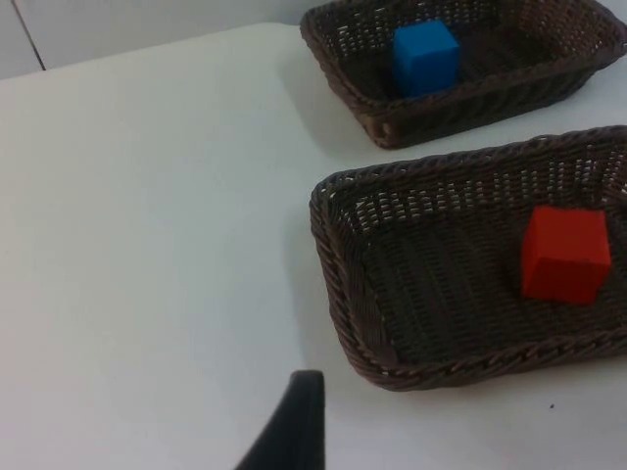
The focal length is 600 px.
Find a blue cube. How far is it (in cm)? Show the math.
Location: (425, 66)
Endpoints: (393, 65), (458, 51)
Span in the image = sqrt((458 - 393)^2 + (65 - 51)^2) = 66 px
Actual span: about 6.7 cm
Depth = focal length * actual span / span in the image = 600 * 6.7 / 66 = 60.9 cm
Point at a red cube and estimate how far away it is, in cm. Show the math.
Location: (566, 259)
Endpoints: (563, 300), (570, 210)
Span in the image = sqrt((570 - 563)^2 + (300 - 210)^2) = 90 px
Actual span: about 6.7 cm
Depth = focal length * actual span / span in the image = 600 * 6.7 / 90 = 44.7 cm
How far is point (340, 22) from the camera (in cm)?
63.3
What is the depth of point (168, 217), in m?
0.543
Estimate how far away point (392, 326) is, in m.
0.443
